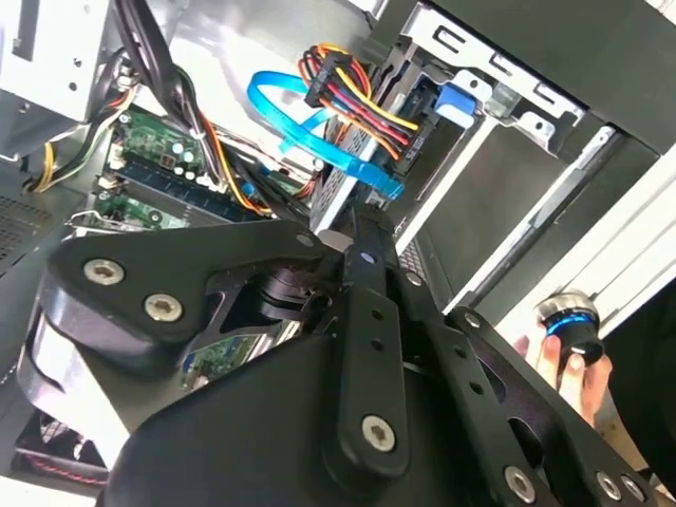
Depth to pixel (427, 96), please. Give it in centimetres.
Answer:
Roughly 18.1 cm.
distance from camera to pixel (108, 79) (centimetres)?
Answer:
Roughly 23.4 cm.
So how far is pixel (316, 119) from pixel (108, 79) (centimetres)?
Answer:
Roughly 12.1 cm.
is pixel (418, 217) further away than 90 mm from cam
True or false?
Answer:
True.
